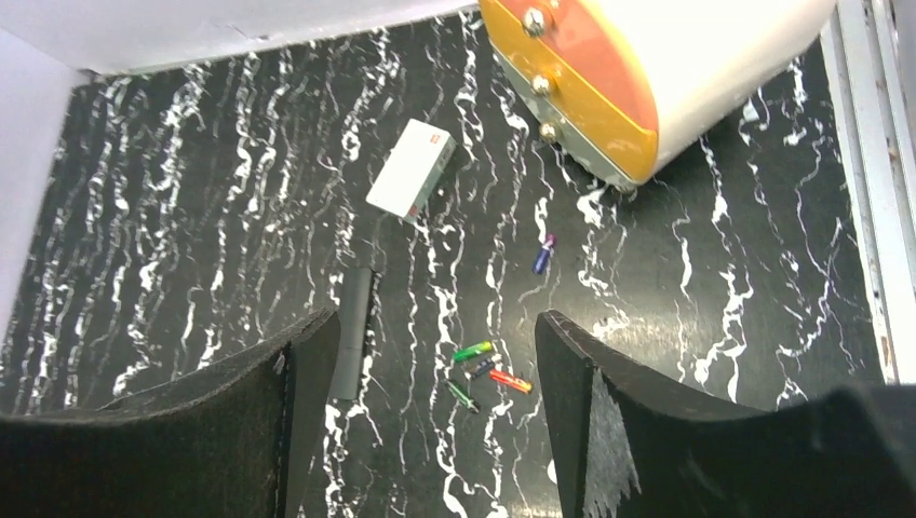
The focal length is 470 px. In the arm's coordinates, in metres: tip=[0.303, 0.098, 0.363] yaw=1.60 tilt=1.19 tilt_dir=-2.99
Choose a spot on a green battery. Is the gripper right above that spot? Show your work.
Green battery: pixel (485, 345)
Spot straight below the gripper: (554, 378)
Gap right in the picture ≈ -0.069 m
Gap up in the picture ≈ 0.035 m
Picture right, in the arm's axes = (cos(yaw), sin(yaw)) = (cos(1.60), sin(1.60)) = (-0.029, 1.000)
Picture up, in the arm's axes = (-sin(yaw), cos(yaw)) = (-1.000, -0.029)
Move = gap right × picture right + gap up × picture up = -0.069 × (-0.029, 1.000) + 0.035 × (-1.000, -0.029) = (-0.033, -0.070) m
New position = tip + move = (0.303, 0.098) + (-0.033, -0.070) = (0.270, 0.028) m
Distance to move = √((-0.033)² + (-0.070)²) = 0.077 m
Lined up (within 0.02 m)? 0.077 ≥ 0.02, so no
